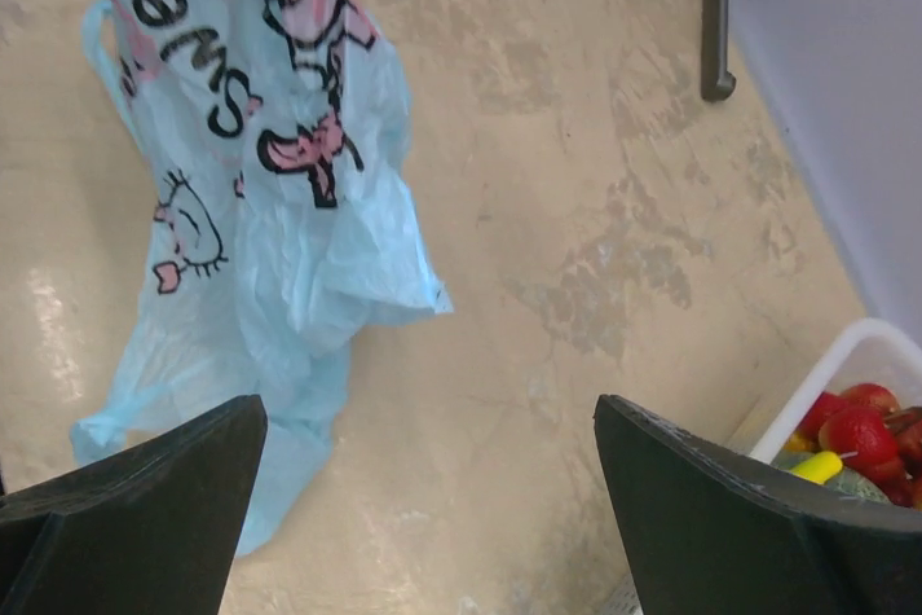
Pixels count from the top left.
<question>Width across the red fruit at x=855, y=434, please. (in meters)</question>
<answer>The red fruit at x=855, y=434: about 0.034 meters.</answer>
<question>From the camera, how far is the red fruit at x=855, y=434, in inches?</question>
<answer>Roughly 13.9 inches.</answer>
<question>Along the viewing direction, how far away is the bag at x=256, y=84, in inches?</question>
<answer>10.5 inches or so.</answer>
